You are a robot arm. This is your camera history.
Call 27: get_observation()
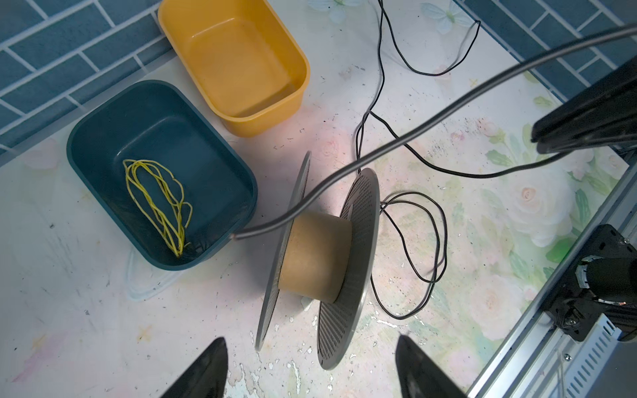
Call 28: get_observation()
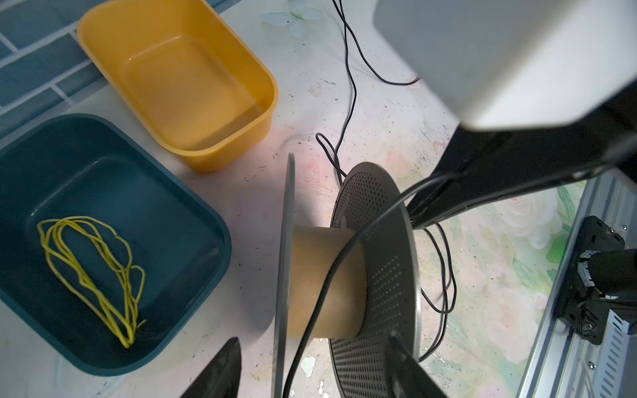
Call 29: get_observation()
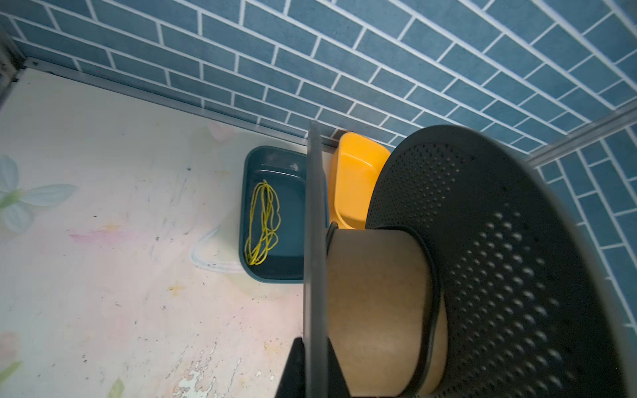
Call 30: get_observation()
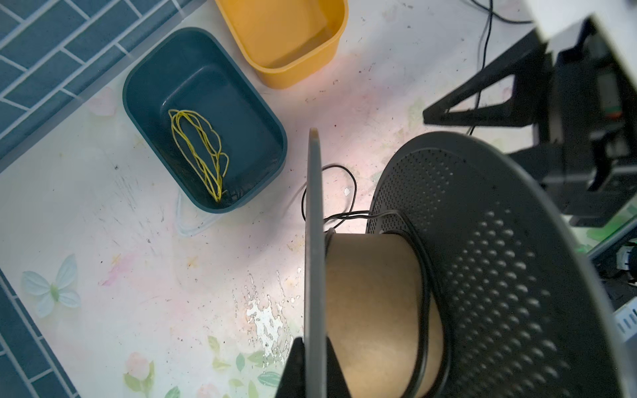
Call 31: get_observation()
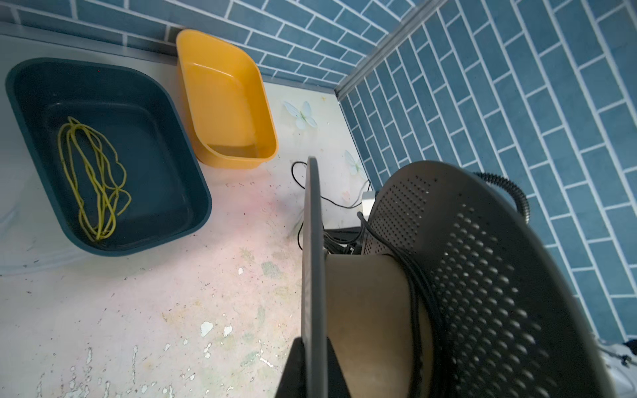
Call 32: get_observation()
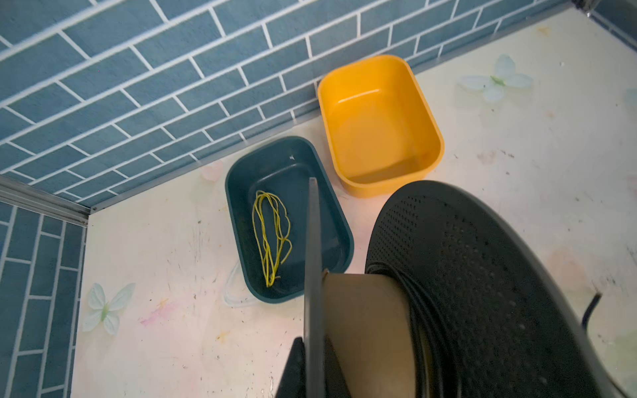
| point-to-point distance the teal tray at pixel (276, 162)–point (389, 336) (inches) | 14.5 |
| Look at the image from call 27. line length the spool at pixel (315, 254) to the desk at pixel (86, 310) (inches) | 13.8 |
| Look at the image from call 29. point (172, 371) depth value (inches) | 12.8 |
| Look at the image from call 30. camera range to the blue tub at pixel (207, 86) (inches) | 15.0 |
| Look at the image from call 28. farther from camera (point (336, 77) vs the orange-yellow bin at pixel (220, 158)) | point (336, 77) |
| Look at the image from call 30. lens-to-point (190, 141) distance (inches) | 15.0 |
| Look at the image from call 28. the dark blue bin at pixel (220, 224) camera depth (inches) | 9.2 |
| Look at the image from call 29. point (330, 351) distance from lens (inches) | 2.8 |
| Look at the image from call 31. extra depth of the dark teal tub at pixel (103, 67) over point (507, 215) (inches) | 9.2 |
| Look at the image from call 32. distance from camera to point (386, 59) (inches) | 16.0 |
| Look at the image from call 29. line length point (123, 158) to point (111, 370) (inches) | 12.3 |
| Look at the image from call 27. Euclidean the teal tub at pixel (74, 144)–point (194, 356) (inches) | 12.3 |
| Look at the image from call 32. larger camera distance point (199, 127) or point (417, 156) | point (199, 127) |
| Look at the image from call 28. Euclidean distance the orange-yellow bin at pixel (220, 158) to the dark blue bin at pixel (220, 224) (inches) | 3.8 |
